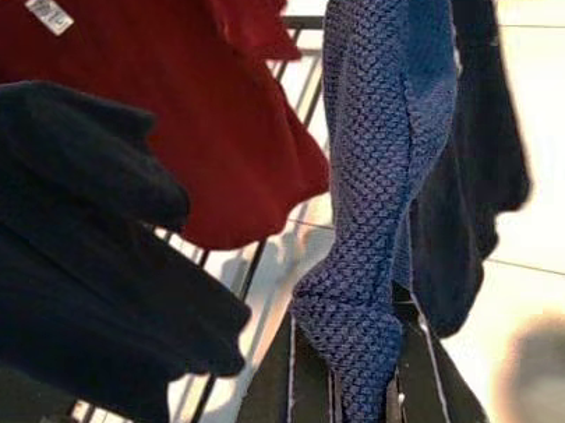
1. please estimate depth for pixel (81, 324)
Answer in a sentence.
Looking through the camera, pixel (81, 324) is about 59.3 cm away.
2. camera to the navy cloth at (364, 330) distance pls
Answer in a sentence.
Relative to the camera, the navy cloth at (364, 330) sits at a depth of 7.5 cm.
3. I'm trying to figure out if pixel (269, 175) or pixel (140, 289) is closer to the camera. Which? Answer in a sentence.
Of pixel (269, 175) and pixel (140, 289), the camera is closer to pixel (140, 289).
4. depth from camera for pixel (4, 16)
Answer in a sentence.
Measured from the camera, pixel (4, 16) is 53.6 cm away.
